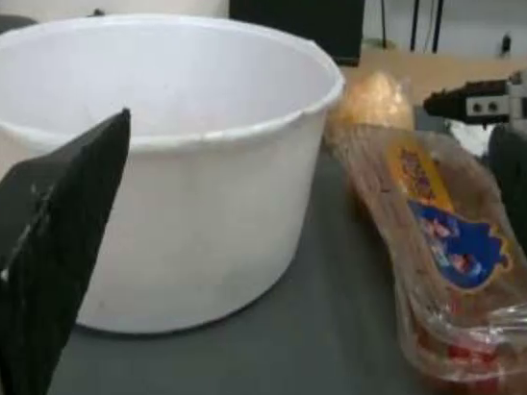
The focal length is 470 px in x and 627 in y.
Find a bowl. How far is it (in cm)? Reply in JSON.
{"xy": [196, 177], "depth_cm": 21.7}
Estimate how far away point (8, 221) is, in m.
0.087
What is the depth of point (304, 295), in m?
0.296
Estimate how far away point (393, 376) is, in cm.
25.2
